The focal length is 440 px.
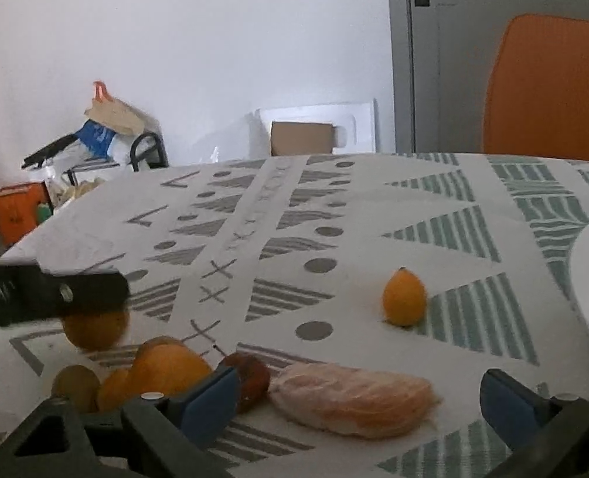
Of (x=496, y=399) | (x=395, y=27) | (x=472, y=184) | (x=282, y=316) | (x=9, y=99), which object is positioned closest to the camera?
(x=496, y=399)

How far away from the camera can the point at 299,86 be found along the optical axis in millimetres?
1613

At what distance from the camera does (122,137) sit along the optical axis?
1696mm

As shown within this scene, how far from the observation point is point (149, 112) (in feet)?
5.956

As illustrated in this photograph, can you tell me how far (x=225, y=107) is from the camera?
1.727m

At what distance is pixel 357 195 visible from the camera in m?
0.352

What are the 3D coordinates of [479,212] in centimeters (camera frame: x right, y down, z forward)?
(13.4, -2.1, 29.9)

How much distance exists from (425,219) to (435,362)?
136 millimetres

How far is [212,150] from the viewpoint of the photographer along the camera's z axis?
163.8cm

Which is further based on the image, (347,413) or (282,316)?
(282,316)

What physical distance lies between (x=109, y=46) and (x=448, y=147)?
59.76 inches

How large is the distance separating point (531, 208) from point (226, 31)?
1.570m

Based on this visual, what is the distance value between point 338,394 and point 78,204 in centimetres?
42.2

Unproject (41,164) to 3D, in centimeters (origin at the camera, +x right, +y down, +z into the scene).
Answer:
(-118.2, -35.4, 176.7)

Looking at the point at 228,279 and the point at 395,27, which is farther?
the point at 395,27

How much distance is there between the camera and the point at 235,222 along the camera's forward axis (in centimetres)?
34.3

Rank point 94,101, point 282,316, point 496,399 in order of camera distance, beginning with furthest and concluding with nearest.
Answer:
point 94,101, point 282,316, point 496,399

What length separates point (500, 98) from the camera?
54.0 cm

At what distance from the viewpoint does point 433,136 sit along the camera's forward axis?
1.561m

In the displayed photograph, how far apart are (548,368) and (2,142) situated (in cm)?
274.7

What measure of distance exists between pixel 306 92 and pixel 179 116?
56.8 cm

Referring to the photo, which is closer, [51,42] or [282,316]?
[282,316]

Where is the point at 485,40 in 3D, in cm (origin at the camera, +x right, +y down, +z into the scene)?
(64.9, -72.1, 133.7)
